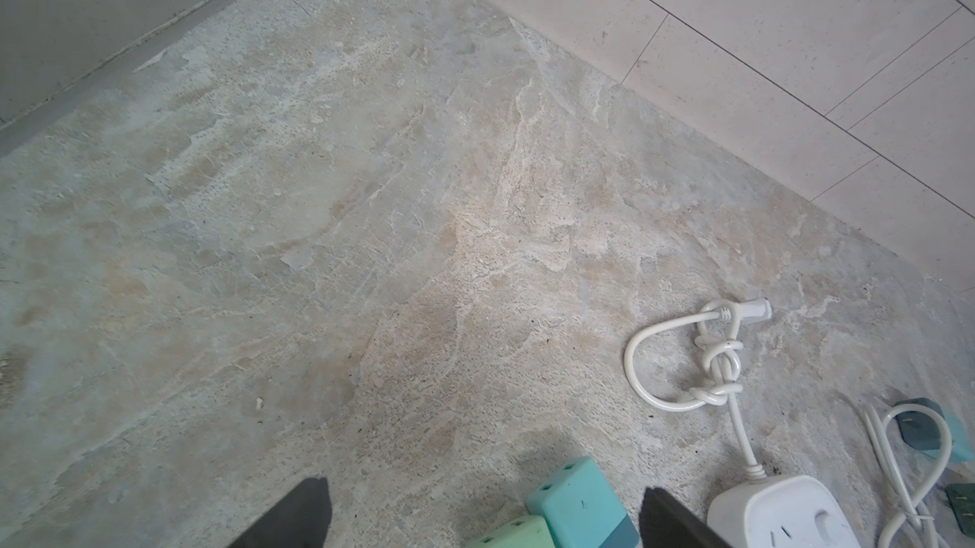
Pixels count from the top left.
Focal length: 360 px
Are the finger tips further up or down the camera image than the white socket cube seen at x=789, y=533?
Up
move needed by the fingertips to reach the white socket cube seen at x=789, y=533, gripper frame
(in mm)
Right 186 mm, down 131 mm, forward 68 mm
